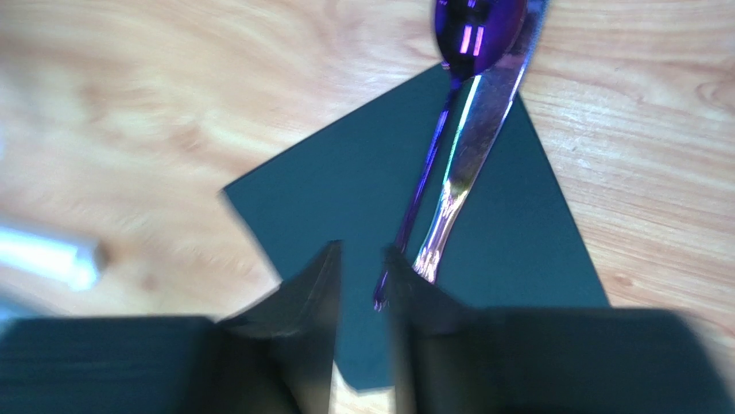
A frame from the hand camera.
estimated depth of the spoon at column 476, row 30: 0.146 m
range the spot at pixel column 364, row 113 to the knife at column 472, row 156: 0.063 m
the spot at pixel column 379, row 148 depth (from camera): 0.210 m
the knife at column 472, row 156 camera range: 0.193 m
